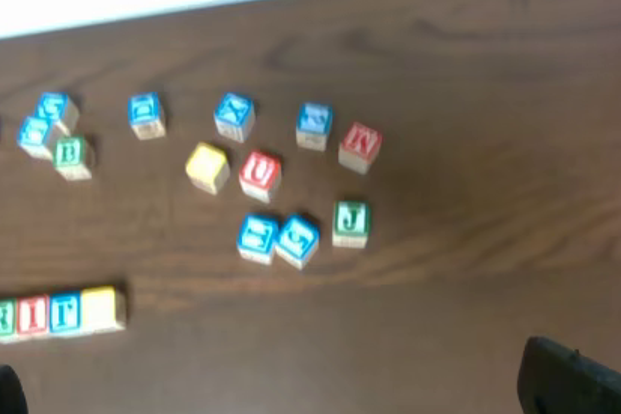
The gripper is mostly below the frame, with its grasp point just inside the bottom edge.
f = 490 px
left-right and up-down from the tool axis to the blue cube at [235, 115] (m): left: 0.023 and down: 0.038
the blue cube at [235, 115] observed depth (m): 0.481
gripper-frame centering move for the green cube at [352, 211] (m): right: 0.084 and down: 0.105
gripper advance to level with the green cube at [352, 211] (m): 0.326
